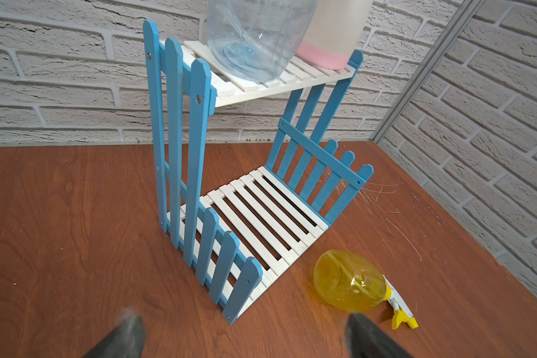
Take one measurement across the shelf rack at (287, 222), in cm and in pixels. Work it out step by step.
Real size ≈ 34.3 cm
Opposite edges: (155, 174), (354, 158)
Size in the image = √((354 − 155)² + (174 − 158)²) = 200 px
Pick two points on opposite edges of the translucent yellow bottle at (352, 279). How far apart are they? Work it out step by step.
Real size ≈ 8.6 cm
Opposite edges: (337, 307), (364, 258)
Size in the image = √((364 − 337)² + (307 − 258)²) = 56 px
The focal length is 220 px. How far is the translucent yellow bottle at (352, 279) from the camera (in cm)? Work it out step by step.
Depth = focal length × real size / size in the image = 220 × 8.6 / 56 = 33.8 cm
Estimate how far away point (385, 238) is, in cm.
53.2
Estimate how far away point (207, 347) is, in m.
0.306
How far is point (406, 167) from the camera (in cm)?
79.7
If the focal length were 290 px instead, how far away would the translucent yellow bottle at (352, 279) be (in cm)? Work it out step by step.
Depth = focal length × real size / size in the image = 290 × 8.6 / 56 = 44.5 cm
